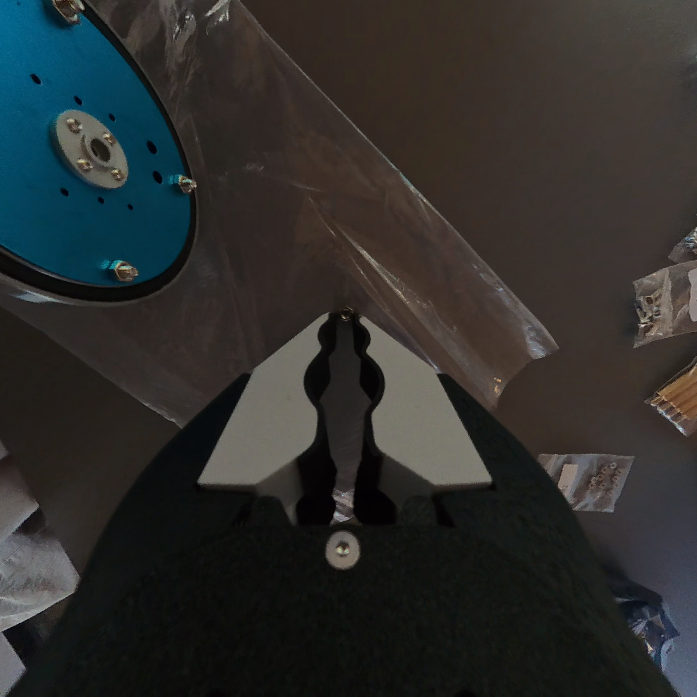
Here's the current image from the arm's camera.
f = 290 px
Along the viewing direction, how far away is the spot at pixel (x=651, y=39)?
0.130 m or so.

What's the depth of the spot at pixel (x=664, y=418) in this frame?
Maybe 0.173 m.

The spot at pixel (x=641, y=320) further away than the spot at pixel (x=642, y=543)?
No

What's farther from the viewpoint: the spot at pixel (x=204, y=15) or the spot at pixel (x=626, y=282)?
The farther one is the spot at pixel (x=626, y=282).

